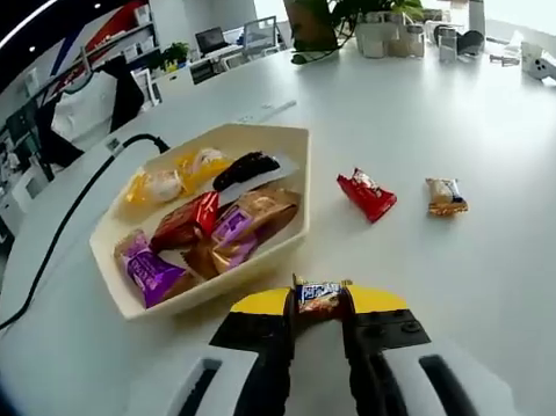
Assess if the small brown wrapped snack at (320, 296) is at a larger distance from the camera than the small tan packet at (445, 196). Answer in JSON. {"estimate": false}
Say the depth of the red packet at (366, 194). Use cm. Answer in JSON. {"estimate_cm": 15.7}
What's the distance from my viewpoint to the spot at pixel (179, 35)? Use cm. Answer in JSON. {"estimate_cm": 342.2}
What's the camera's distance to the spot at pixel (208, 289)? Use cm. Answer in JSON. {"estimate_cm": 12.1}
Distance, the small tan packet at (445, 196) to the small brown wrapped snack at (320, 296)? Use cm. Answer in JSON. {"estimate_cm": 10.4}
